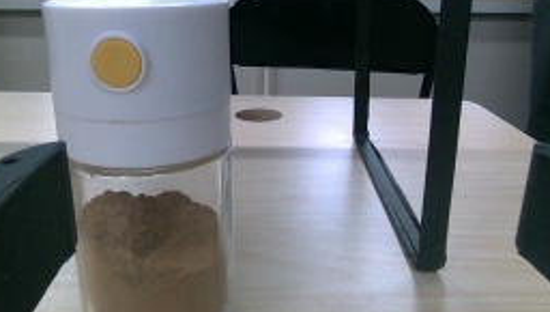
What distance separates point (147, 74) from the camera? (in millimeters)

Roughly 129 millimeters

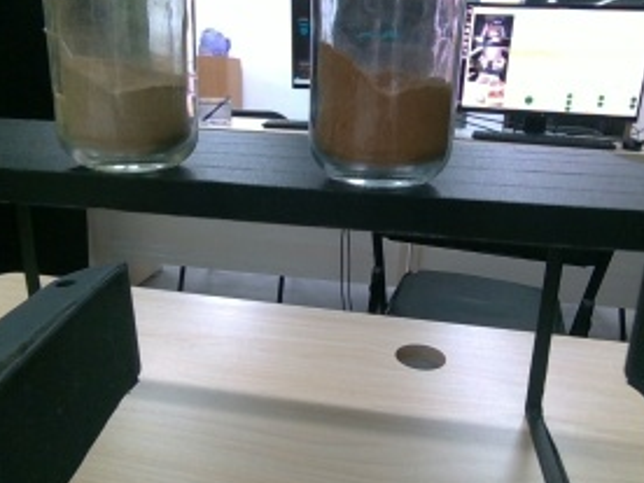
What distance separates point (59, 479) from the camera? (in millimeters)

Roughly 69 millimeters

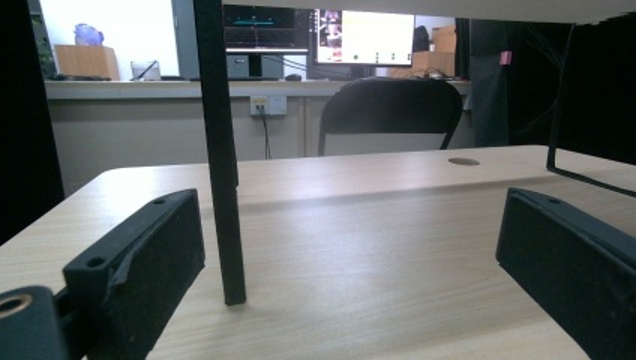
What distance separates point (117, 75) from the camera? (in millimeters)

Roughly 3922 millimeters

